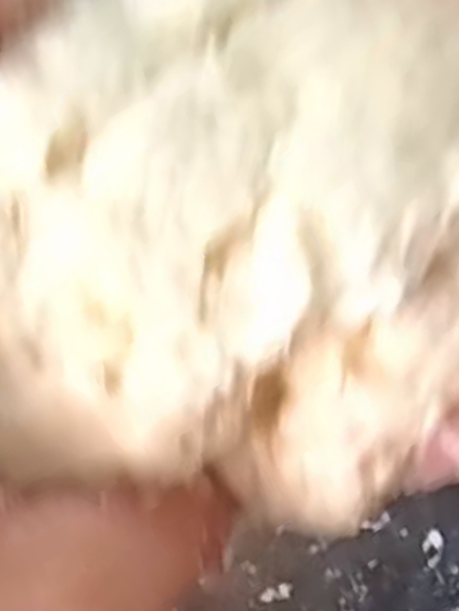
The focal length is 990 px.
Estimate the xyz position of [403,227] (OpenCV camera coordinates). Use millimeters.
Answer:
(21, -9, 120)

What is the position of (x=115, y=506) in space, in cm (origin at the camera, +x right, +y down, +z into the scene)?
(-1.5, 2.7, 13.2)

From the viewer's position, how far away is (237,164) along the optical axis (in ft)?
0.394

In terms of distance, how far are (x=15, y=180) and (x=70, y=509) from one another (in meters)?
0.042

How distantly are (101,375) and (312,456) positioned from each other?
3.2 centimetres

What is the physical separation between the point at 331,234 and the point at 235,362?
0.063 ft

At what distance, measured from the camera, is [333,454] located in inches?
5.27

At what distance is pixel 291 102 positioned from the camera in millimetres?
122

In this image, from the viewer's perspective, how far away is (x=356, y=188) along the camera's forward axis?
0.392 feet

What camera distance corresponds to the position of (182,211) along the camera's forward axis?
0.391 feet

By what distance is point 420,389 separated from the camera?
0.129 m

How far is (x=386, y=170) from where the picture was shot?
0.394 feet

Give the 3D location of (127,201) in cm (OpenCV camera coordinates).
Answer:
(-1.2, -1.2, 12.0)

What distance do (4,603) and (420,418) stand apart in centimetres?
5.9

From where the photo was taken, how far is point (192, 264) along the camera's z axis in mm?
119

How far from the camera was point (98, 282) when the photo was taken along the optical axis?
0.120 metres

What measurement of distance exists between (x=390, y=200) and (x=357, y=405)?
0.091 feet

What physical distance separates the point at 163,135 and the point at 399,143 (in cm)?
2.8
